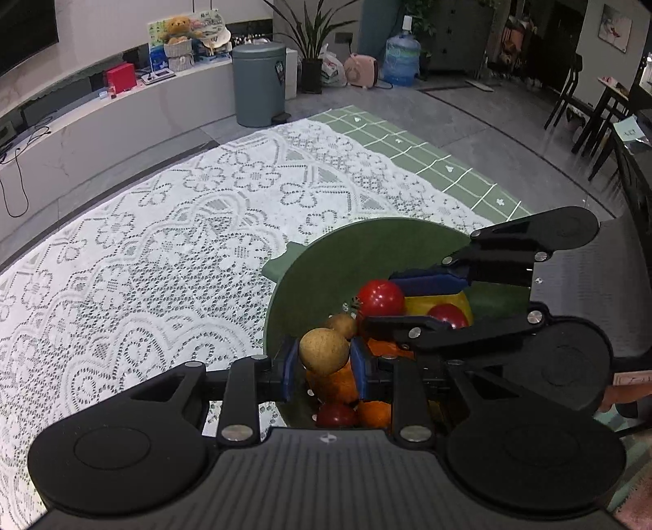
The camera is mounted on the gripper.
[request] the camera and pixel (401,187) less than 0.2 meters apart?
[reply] No
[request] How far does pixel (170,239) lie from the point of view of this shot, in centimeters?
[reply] 30.8 centimeters, roughly.
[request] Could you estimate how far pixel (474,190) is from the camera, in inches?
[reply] It's about 16.1 inches away.
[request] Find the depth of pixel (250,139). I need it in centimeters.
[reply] Around 44.8 centimeters.
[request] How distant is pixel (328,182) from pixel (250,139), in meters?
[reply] My estimate is 0.173 meters.
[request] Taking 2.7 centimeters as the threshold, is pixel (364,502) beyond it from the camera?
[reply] Yes
